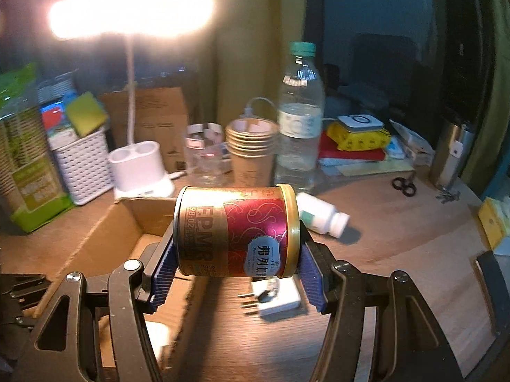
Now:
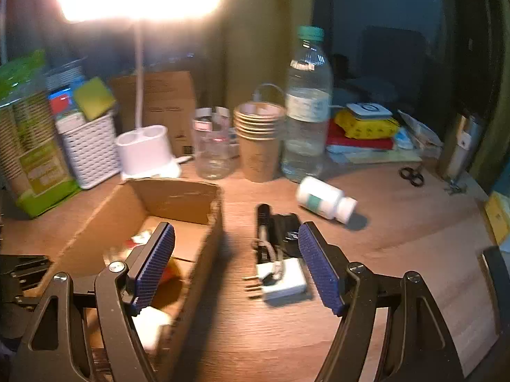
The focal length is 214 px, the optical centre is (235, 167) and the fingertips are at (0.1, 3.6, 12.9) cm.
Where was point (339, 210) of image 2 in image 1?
[332, 225]
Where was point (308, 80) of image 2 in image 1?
[300, 96]
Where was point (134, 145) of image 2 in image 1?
[127, 162]
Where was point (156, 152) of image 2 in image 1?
[149, 168]
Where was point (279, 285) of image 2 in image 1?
[274, 301]
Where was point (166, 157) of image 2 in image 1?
[159, 173]
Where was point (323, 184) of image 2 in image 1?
[316, 200]
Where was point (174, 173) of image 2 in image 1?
[167, 190]
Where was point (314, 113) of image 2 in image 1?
[307, 130]
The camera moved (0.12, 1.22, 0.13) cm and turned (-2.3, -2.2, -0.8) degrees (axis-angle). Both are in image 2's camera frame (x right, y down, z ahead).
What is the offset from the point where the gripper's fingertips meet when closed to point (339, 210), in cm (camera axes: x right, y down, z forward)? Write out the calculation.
Same point in image 1: (332, 225)
Lens distortion: too large to triangulate
Depth ~ 23.8 cm
Right of the camera ~ 12.7 cm
Down from the camera ~ 5.3 cm
Offset = (right, down, depth) - fingertips = (12.7, 5.3, 23.8) - (0.1, 3.6, 12.9) = (12.6, 1.7, 10.9) cm
Between the fingers? no
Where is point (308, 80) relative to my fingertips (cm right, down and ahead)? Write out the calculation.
Same point in image 1: (300, 96)
Lens distortion: too large to triangulate
Depth ~ 24.5 cm
Right of the camera ~ 9.2 cm
Down from the camera ~ -11.1 cm
Offset = (right, down, depth) - fingertips = (9.2, -11.1, 24.5) - (0.1, 3.6, 12.9) = (9.1, -14.7, 11.6) cm
Between the fingers? no
